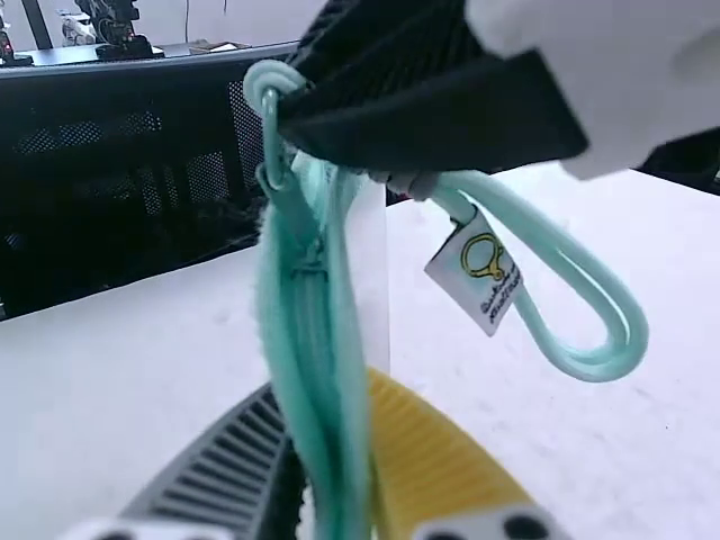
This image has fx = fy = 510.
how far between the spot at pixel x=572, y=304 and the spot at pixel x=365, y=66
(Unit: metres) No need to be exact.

Close to 0.38 meters.

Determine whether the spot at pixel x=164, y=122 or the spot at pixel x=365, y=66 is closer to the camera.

It looks like the spot at pixel x=365, y=66 is nearer.

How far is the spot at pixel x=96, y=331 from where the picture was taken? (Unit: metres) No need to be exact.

Estimated at 0.43 meters.

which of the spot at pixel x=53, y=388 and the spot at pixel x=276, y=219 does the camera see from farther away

It's the spot at pixel x=53, y=388.

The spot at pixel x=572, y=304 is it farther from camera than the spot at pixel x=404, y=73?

yep

